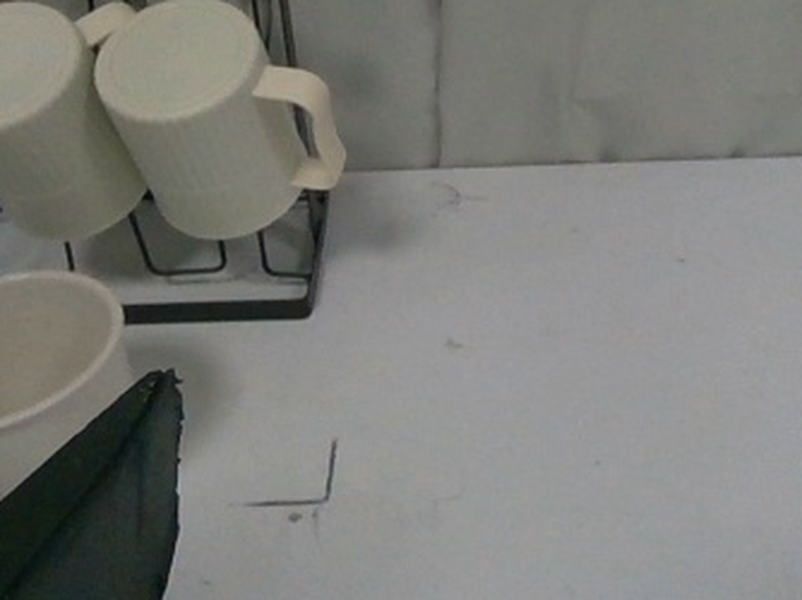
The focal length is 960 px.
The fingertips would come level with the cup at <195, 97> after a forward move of 29.7cm.
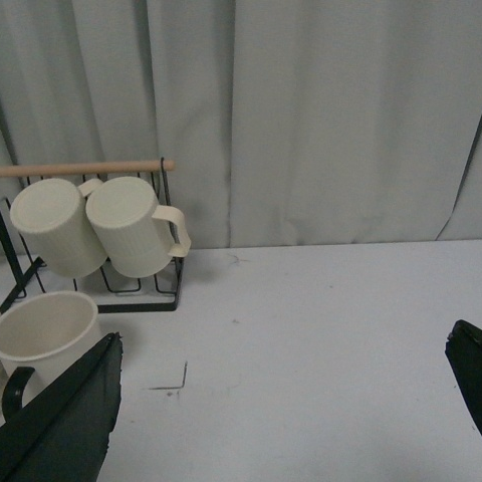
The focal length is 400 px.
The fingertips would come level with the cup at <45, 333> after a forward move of 23.7cm.
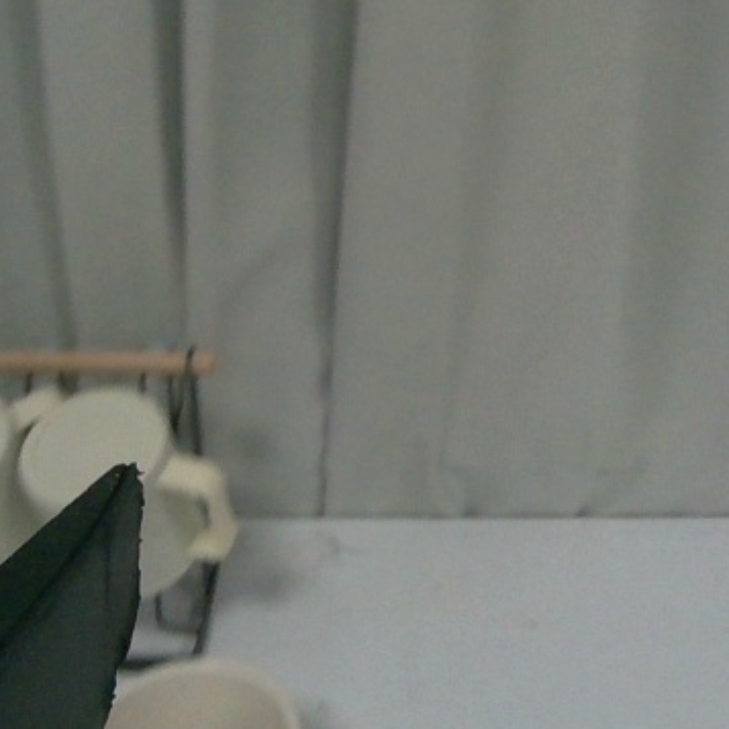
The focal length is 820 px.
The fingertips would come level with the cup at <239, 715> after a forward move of 16.0cm.
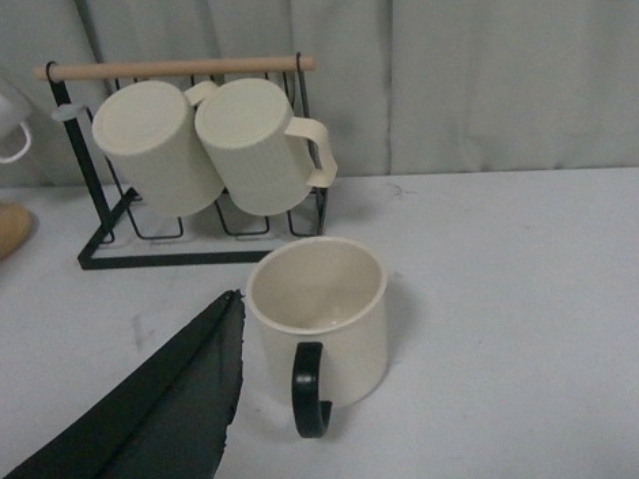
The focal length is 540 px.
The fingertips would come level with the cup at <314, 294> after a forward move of 24.7cm.
